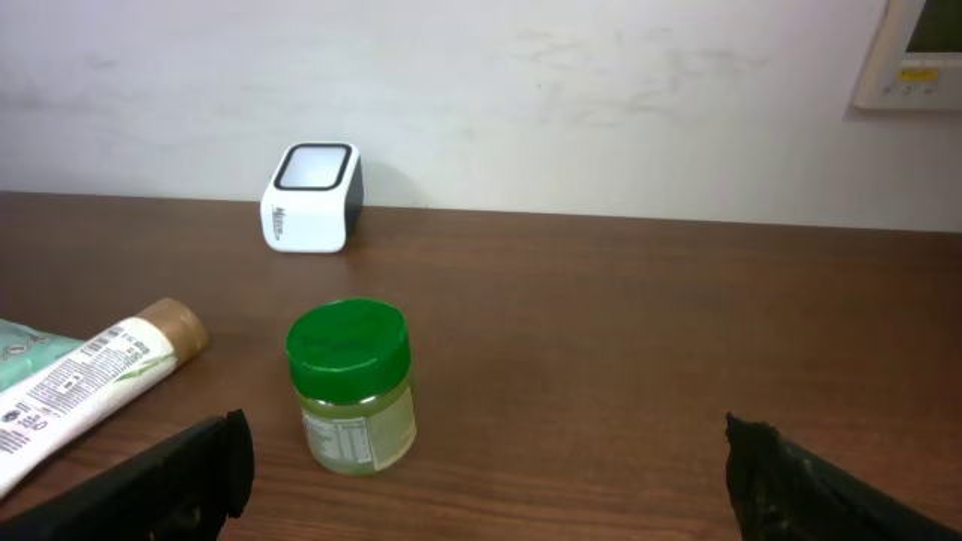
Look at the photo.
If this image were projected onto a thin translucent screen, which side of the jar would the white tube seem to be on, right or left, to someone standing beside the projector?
left
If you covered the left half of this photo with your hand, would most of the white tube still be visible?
no
